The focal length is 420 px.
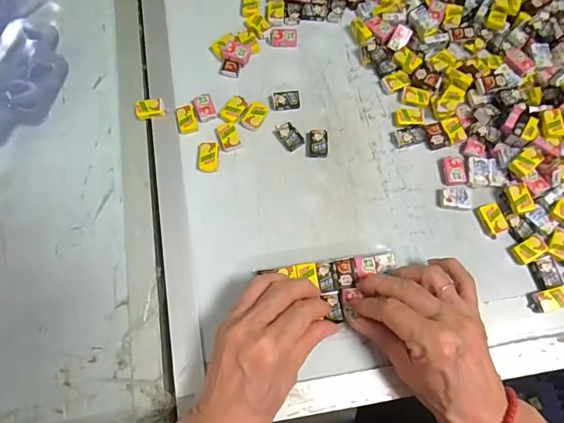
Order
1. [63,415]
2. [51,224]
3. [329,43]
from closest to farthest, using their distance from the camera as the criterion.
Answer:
[63,415] → [51,224] → [329,43]

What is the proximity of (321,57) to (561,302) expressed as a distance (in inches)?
12.29

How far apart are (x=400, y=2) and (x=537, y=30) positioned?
13.6cm

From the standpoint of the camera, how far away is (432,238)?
37.1cm

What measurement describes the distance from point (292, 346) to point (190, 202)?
6.51 inches

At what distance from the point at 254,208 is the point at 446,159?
18.2 cm

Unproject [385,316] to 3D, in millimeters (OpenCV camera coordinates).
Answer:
(74, 75, 300)

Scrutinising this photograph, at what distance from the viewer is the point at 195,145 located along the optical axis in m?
0.402

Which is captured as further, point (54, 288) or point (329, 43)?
point (329, 43)

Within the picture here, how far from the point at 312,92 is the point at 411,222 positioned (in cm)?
16.1

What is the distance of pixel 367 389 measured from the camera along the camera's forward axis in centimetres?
33.0

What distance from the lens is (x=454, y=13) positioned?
1.419 ft

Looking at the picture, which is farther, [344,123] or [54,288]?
[344,123]

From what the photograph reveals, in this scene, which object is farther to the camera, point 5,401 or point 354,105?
point 354,105

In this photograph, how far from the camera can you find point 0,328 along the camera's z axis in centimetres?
35.5

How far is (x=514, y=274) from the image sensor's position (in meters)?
0.363

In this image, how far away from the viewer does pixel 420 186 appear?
15.28 inches

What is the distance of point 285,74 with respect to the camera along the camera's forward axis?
426 mm

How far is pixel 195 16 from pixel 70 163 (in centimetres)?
20.1

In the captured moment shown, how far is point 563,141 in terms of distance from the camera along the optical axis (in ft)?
1.253

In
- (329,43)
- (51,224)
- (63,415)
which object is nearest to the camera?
(63,415)

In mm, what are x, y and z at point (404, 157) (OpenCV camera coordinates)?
(116, -52, 399)

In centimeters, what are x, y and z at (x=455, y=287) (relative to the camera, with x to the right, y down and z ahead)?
(13.1, 5.7, 31.8)
